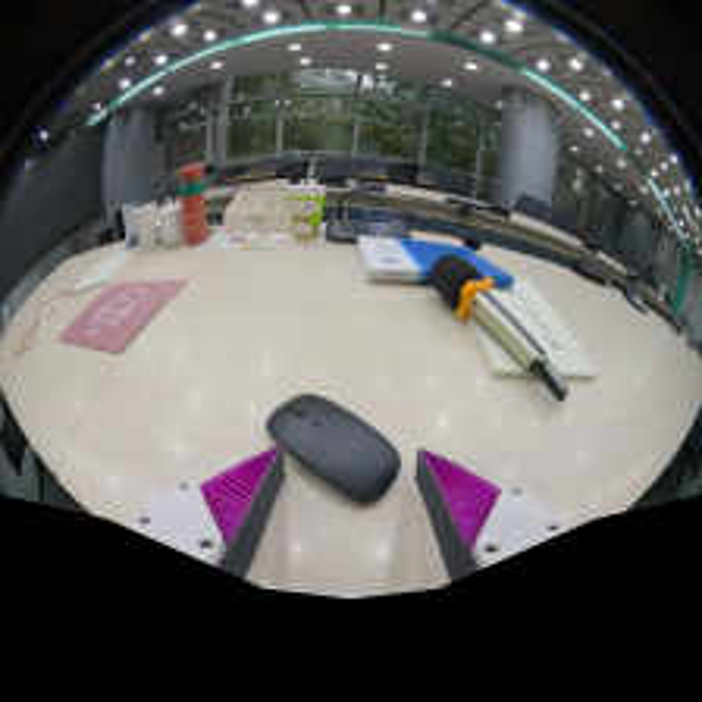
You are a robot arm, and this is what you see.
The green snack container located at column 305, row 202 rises 13 centimeters from the table.
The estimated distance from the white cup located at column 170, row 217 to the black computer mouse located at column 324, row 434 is 71 centimeters.
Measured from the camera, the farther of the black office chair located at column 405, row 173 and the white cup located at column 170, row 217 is the black office chair.
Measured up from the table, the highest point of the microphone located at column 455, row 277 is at 7 centimeters.
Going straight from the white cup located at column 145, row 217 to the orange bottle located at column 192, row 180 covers 19 centimeters.
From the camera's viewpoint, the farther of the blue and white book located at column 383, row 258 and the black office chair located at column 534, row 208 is the black office chair.
